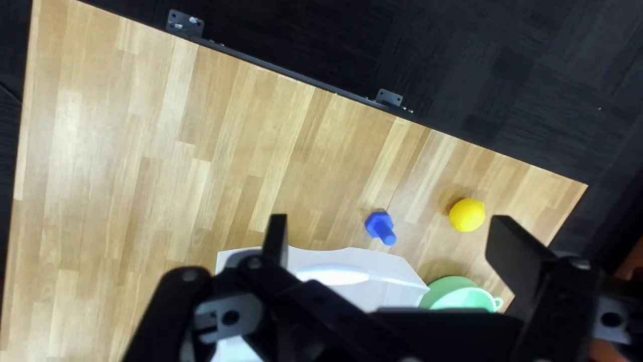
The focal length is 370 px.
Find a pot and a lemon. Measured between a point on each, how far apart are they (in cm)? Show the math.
Pot: at (447, 291), depth ≈ 67.3 cm
Lemon: at (467, 215), depth ≈ 61.9 cm
Difference across the image ≈ 14.3 cm
Depth difference = 67.3 − 61.9 = 5.4 cm
Total distance = √(difference across the image² + depth difference²) = √(14.3² + 5.4²) = 15.3 cm
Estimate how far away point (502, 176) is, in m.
0.654
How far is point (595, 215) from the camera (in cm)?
183.7
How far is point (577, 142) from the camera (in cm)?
162.4
